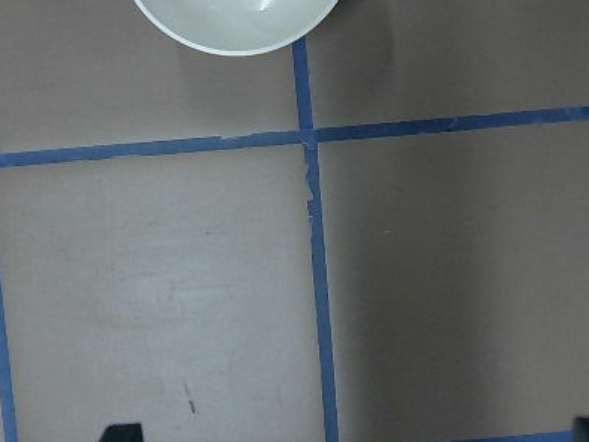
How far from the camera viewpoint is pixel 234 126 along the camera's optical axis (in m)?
0.502

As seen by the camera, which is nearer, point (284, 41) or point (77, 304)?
point (284, 41)

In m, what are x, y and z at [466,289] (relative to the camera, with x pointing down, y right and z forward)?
(0.051, 0.127, 0.513)

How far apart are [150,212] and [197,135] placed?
6.6 centimetres

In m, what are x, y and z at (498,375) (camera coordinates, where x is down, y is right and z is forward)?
(0.115, 0.152, 0.522)

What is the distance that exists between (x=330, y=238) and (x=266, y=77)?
0.417 feet

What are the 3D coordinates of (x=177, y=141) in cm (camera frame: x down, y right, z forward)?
(-5.8, -8.5, 50.3)

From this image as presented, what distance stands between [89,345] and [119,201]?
0.111m

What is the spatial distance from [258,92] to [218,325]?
6.92 inches

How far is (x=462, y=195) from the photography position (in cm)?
50.3

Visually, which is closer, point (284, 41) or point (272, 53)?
point (284, 41)

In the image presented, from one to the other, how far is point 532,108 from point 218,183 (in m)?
0.234

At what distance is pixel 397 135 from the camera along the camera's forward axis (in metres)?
0.499

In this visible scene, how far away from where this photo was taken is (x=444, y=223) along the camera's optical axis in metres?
0.507

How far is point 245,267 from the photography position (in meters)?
0.515

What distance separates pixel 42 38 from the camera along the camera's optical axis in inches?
19.51

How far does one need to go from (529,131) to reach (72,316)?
14.28 inches

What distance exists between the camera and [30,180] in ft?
1.673

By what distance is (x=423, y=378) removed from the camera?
0.524 meters

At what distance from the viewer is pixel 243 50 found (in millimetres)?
436

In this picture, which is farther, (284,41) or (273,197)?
(273,197)
